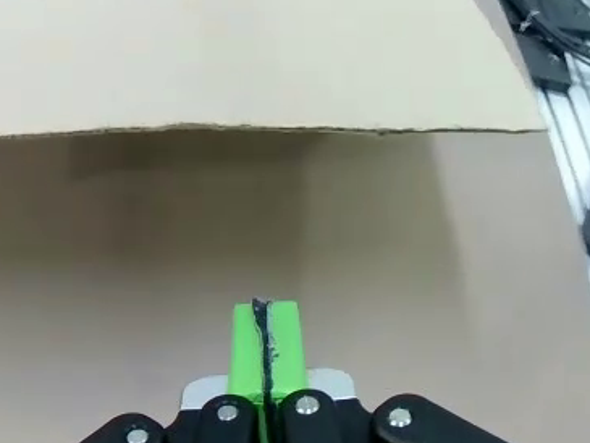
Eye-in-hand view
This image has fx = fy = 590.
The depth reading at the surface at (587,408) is 0.288m.
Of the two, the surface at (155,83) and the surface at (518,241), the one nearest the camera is the surface at (155,83).
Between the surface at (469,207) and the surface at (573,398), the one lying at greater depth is the surface at (469,207).
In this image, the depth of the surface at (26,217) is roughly 0.303m.
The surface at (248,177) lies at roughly 0.330m from the camera.
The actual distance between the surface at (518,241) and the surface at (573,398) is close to 0.097m.
